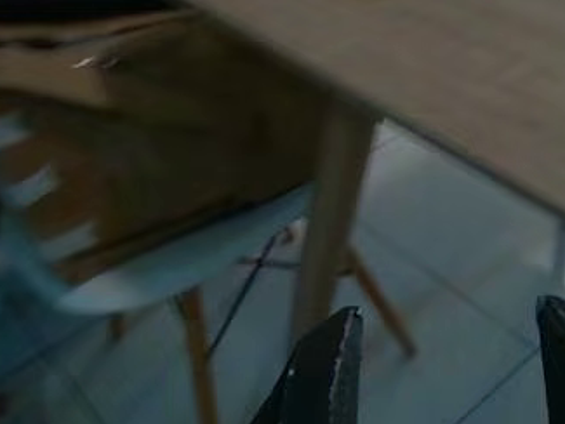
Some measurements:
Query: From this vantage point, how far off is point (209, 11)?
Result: The depth is 49.3 cm.
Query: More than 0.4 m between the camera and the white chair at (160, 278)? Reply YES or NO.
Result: YES
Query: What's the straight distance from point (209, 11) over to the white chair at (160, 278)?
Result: I'd say 40.6 cm.
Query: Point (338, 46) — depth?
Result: It's about 43.5 cm away.
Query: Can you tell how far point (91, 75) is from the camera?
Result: About 68.7 cm.
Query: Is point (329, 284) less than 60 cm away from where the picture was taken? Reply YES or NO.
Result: NO
